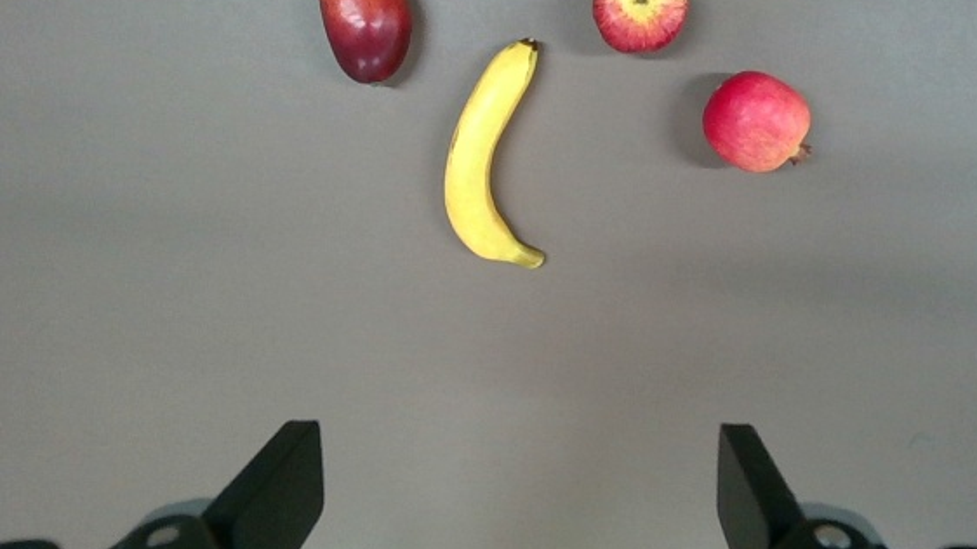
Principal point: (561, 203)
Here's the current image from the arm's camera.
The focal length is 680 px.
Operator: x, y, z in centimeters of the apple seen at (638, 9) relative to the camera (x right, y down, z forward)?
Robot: (5.6, -14.0, 48.5)
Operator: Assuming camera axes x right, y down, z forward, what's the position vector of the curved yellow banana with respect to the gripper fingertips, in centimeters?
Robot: (-5.9, -4.8, 39.0)
